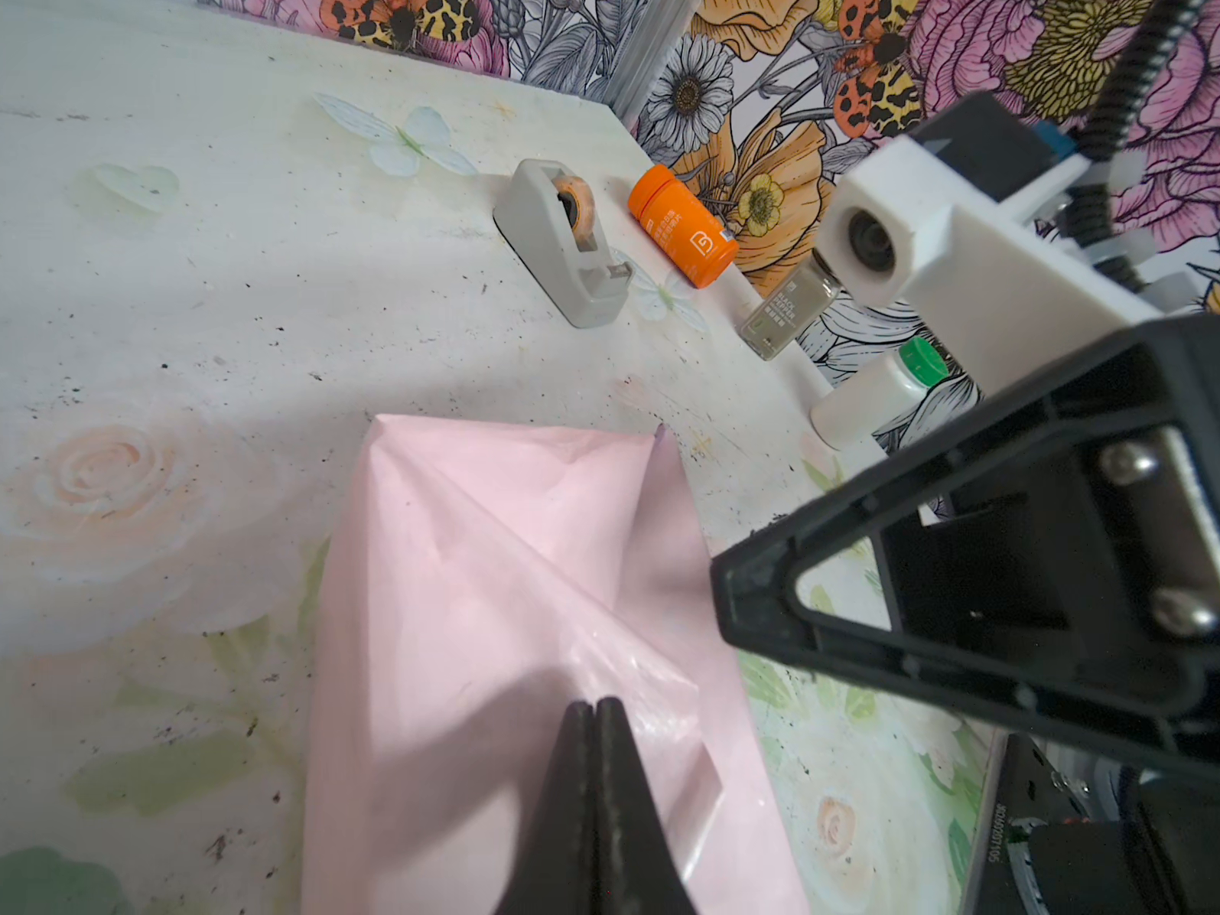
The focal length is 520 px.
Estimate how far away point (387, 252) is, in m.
0.33
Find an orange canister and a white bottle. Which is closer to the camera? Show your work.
Orange canister: pixel (684, 228), depth ≈ 48.7 cm
White bottle: pixel (887, 387), depth ≈ 43.8 cm
Depths: 43.8 < 48.7
Answer: white bottle
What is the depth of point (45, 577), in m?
0.17
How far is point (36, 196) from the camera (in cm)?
23.7
